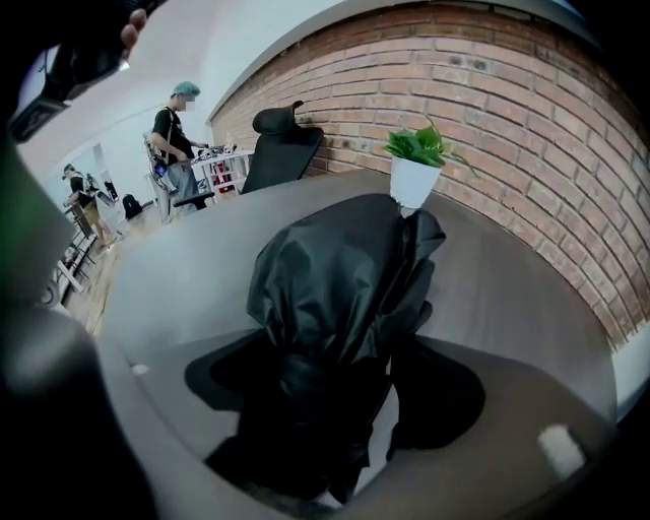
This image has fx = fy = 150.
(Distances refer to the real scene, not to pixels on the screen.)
The vector from the point at (444,280) to the point at (290,195) has a length of 12.7 in.
The point at (290,195) is at a depth of 12.7 in.
In camera coordinates, the point at (202,317) has a depth of 4.5 in.
The 3D distance between the point at (202,317) and the point at (440,332) comes to 8.7 in.
From where the picture was taken, the point at (440,332) is about 4.5 in away.
The camera's distance to the point at (283,123) comes out to 21.3 in.
Given the point at (444,280) and the point at (367,169), the farther one from the lens is the point at (367,169).
Between the point at (367,169) and the point at (283,123), the distance is 16.8 in.
